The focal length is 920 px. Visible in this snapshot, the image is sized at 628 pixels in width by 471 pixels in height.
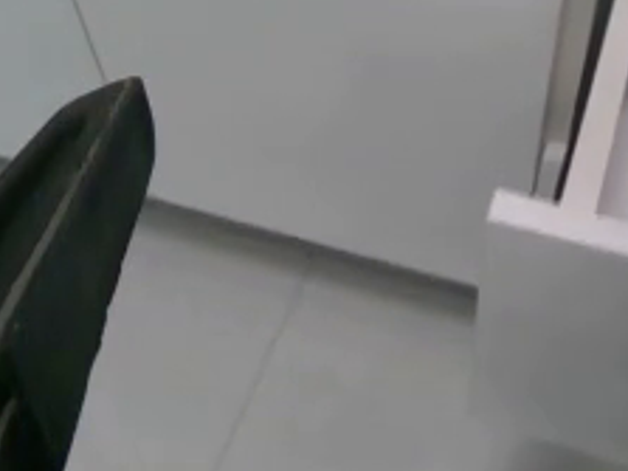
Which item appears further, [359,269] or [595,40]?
[359,269]

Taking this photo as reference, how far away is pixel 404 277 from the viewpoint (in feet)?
3.358

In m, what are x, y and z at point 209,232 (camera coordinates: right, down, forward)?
(-0.116, -0.006, 1.079)

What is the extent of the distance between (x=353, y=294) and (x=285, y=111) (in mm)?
302

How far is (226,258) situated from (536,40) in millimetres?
533

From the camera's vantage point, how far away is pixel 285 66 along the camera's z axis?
2.403 feet

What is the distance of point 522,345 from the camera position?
0.489 m

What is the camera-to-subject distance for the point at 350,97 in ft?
2.407

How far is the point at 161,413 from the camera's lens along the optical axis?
0.976m

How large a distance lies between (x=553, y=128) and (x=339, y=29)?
0.175 m

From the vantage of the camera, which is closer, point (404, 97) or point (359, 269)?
point (404, 97)

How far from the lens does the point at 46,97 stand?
2.930 feet

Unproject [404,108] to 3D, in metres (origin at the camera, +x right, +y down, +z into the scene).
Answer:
(0.069, -0.100, 0.720)

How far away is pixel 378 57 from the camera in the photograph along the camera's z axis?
0.684m

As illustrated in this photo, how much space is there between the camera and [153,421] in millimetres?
971

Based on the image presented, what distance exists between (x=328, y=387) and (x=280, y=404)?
50mm

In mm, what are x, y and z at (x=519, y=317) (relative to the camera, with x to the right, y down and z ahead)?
(103, 41, 469)

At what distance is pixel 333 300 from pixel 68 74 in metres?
0.362

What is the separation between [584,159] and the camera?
1.535 ft

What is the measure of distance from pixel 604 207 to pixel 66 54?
0.480 m
